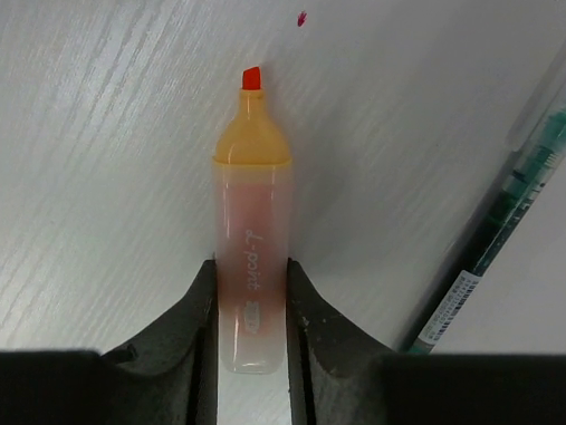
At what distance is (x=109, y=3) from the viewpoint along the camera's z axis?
117mm

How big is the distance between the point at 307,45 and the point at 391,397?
4.04 inches

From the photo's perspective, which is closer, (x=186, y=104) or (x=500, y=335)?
(x=186, y=104)

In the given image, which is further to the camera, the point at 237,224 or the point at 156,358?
the point at 237,224

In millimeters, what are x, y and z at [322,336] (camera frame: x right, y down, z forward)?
(8, 24, 86)

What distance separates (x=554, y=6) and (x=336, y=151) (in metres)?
0.069

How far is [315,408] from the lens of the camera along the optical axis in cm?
7.5

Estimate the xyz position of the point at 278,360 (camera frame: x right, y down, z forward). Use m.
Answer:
(-0.002, 0.051, 0.151)

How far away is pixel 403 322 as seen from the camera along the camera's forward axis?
16.0 cm

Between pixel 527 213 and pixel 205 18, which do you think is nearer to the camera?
pixel 205 18

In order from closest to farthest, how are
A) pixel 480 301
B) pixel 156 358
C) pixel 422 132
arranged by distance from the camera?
pixel 156 358 < pixel 422 132 < pixel 480 301

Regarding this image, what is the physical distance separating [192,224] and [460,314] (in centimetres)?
9.9

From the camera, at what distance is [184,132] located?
0.430 ft

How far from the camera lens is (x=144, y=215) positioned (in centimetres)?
14.2

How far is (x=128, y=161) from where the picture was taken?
0.442 ft

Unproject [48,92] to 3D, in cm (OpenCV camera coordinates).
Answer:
(-7.0, -3.6, 12.6)

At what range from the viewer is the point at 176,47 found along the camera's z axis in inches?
4.78

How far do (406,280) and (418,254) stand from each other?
0.010 meters

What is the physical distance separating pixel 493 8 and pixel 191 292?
11.1cm

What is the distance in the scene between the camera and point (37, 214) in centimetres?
14.2

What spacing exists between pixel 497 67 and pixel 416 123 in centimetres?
2.6

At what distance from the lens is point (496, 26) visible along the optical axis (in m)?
0.121

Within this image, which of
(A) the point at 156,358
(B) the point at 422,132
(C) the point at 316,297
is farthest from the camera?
(B) the point at 422,132
